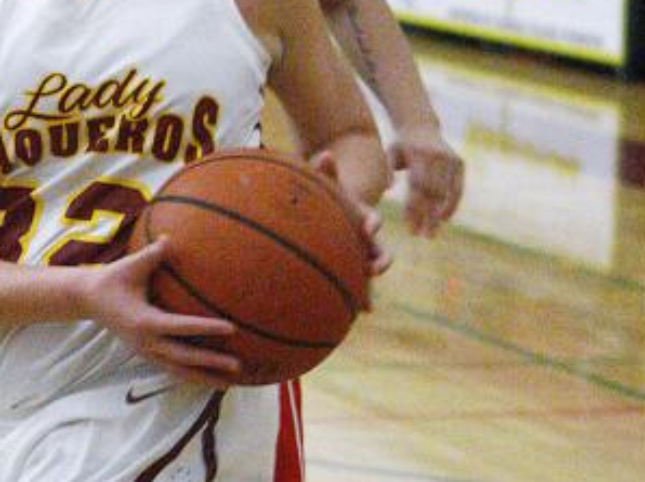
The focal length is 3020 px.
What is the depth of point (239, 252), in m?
2.828
